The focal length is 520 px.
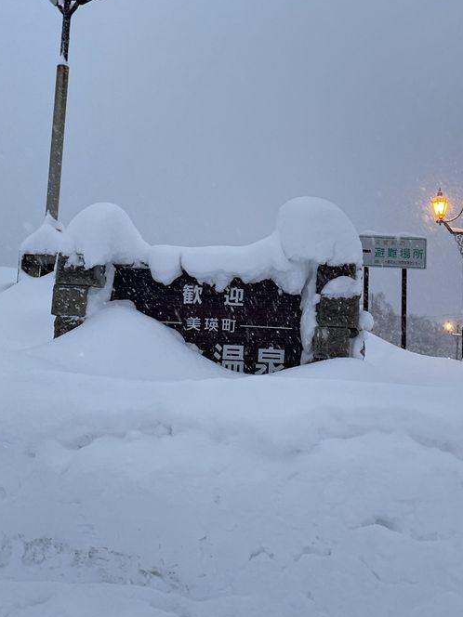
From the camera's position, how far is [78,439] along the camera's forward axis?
3370 millimetres

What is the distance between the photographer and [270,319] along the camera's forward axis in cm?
670

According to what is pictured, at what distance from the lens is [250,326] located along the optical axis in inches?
265

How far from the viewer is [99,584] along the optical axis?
2.69m

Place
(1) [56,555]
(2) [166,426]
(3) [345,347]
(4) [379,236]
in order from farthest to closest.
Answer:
(4) [379,236] > (3) [345,347] > (2) [166,426] > (1) [56,555]

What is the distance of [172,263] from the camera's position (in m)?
6.81

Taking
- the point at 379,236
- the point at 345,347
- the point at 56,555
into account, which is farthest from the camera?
the point at 379,236

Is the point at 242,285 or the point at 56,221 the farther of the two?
the point at 56,221

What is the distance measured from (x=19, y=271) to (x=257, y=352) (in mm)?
7273

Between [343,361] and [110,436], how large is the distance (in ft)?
11.6

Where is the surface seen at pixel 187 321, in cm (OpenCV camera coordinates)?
(-57, 16, 684)

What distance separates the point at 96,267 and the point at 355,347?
3477 millimetres

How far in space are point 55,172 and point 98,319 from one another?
284 inches

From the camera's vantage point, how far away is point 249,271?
6664mm

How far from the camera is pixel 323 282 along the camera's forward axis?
645 centimetres

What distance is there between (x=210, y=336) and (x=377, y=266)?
594 cm

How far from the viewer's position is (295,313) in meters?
6.67

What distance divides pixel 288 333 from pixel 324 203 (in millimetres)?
1759

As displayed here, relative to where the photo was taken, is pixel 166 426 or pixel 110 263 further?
pixel 110 263

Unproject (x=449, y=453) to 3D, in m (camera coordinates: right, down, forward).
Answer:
(1.33, 0.88, 3.17)

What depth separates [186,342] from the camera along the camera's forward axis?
6807 millimetres

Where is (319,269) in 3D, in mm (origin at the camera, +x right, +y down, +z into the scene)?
(1098, -482, 6451)

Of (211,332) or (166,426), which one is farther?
(211,332)
